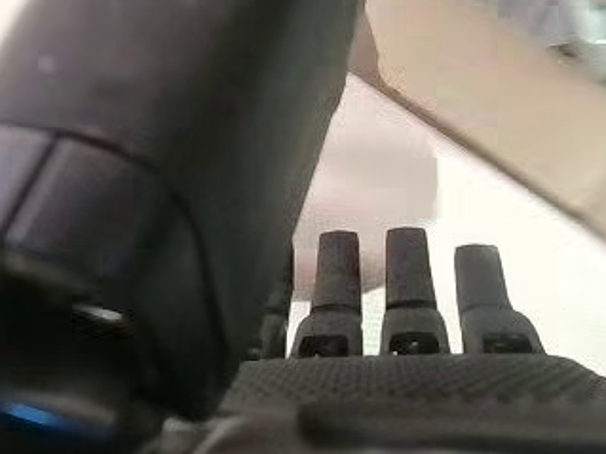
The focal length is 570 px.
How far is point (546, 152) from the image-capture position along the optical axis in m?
0.33

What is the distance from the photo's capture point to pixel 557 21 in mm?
563

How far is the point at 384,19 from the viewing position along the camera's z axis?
36.2 cm

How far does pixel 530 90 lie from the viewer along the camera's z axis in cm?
33.2

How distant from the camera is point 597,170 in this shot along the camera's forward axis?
0.32 m

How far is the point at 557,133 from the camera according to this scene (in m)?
0.33

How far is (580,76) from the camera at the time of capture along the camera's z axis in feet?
1.07

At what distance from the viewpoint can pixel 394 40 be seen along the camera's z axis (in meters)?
0.36
